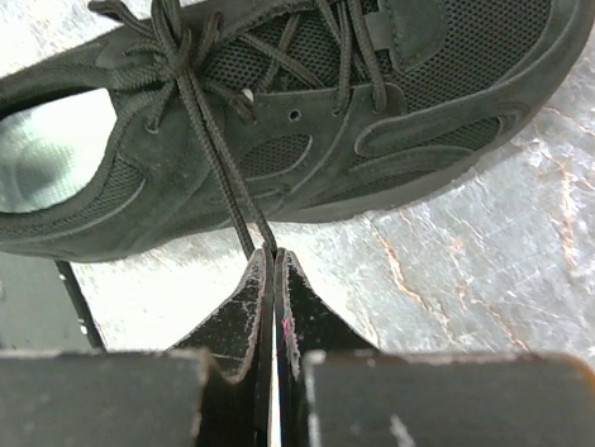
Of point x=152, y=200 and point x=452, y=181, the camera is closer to point x=152, y=200.
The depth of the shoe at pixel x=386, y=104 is 0.170 m.
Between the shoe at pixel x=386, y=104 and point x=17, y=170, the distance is 0.167 m.
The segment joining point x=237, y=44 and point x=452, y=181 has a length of 0.124 m.
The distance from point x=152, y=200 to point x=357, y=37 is 0.090 m.
